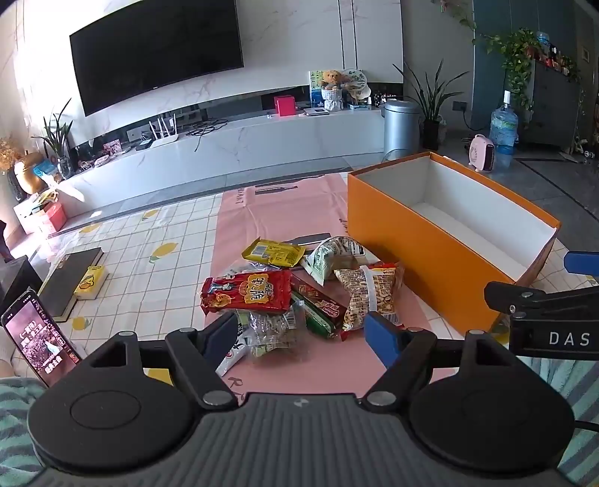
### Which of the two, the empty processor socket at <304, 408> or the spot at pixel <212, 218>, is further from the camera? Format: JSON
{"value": null}

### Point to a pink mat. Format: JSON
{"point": [277, 214]}

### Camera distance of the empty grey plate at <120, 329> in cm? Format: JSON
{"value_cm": null}

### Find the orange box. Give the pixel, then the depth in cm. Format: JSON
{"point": [412, 240], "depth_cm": 34.2}

